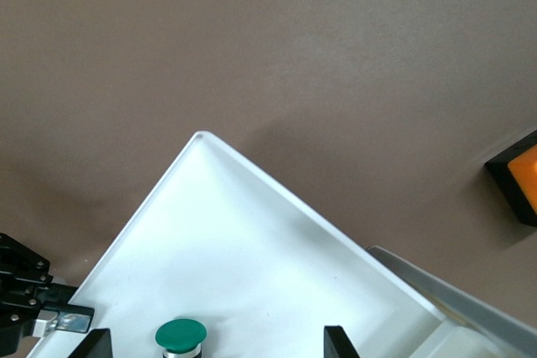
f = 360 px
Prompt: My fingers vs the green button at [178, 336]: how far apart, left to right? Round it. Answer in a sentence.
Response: The horizontal offset in the image from the tool tip to the green button at [178, 336] is 3 cm to the left.

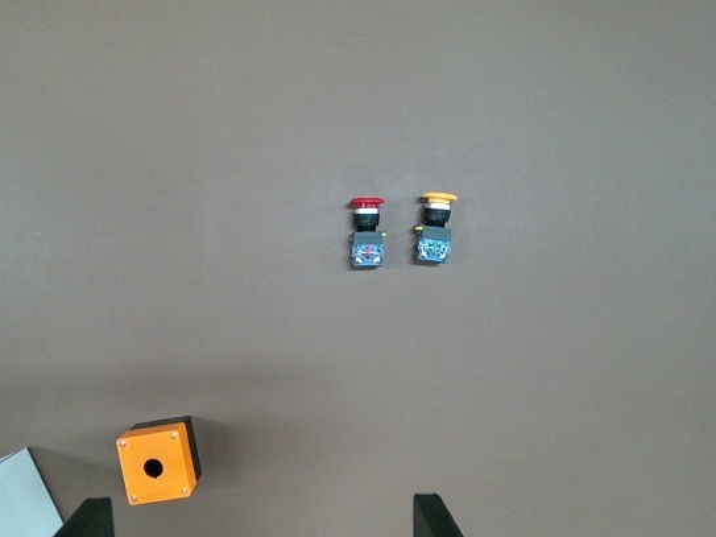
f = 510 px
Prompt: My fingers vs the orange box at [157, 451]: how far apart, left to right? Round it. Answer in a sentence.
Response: The horizontal offset in the image from the tool tip to the orange box at [157, 451] is 14 cm to the left.

